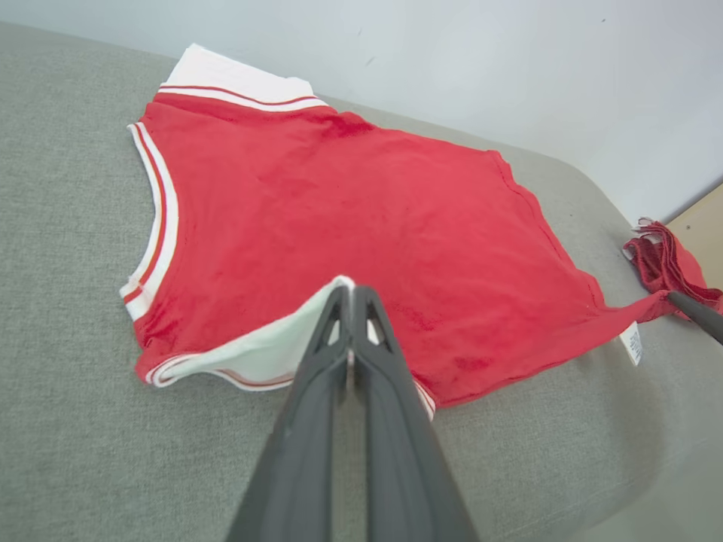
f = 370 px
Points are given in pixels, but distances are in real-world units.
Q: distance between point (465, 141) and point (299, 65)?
279 mm.
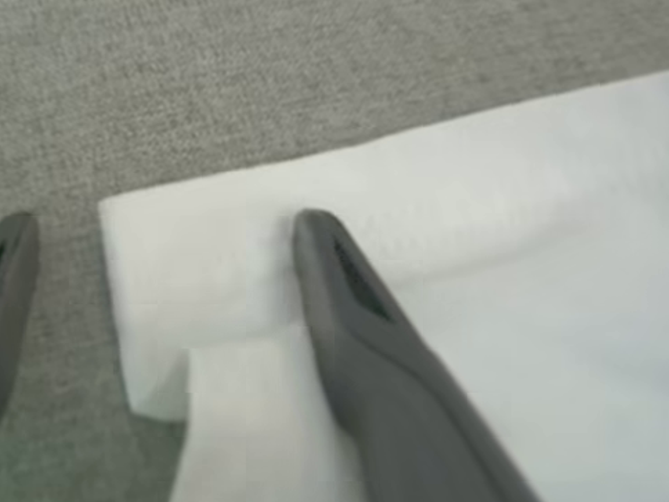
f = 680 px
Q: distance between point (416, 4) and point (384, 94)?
20 mm.
